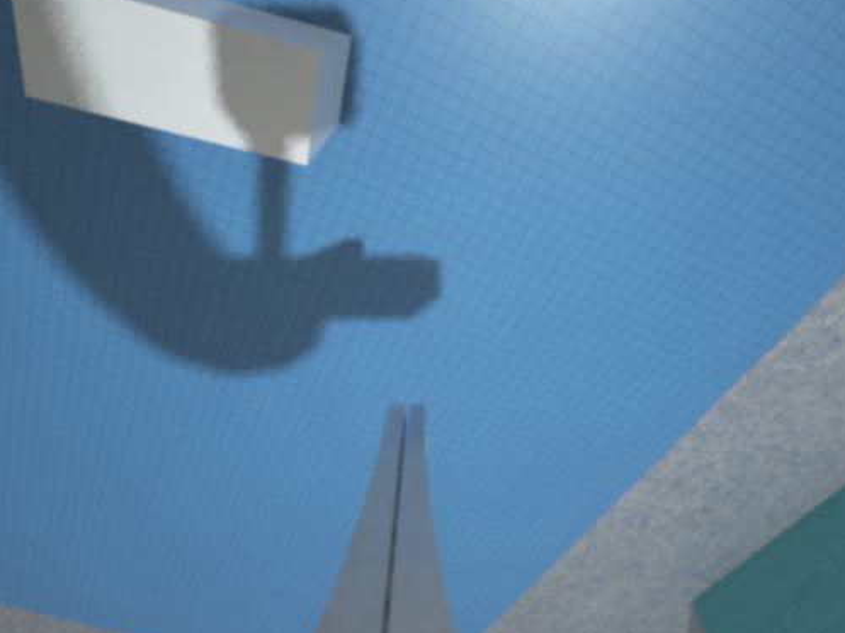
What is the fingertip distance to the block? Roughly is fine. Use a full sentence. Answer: The straight-line distance between the gripper tips and the block is 144 millimeters.
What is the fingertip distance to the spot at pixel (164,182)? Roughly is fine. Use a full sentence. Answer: The straight-line distance between the gripper tips and the spot at pixel (164,182) is 210 millimeters.
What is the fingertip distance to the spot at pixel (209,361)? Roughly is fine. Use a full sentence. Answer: The straight-line distance between the gripper tips and the spot at pixel (209,361) is 239 millimeters.
